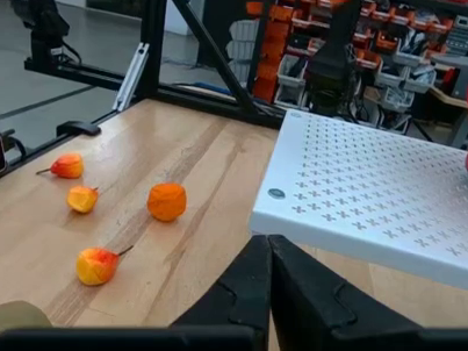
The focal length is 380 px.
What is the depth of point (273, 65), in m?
2.944
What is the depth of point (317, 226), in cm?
18.4
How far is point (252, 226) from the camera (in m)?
0.191
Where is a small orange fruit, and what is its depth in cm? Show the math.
Pixel: (166, 200)
Edge pixels: (148, 202), (186, 202)
Apparent size = 186 - 148 = 38 px
Real size ~ 4.0 cm
Depth = focal length * real size / apparent size = 380 * 4.0 / 38 = 40.0 cm
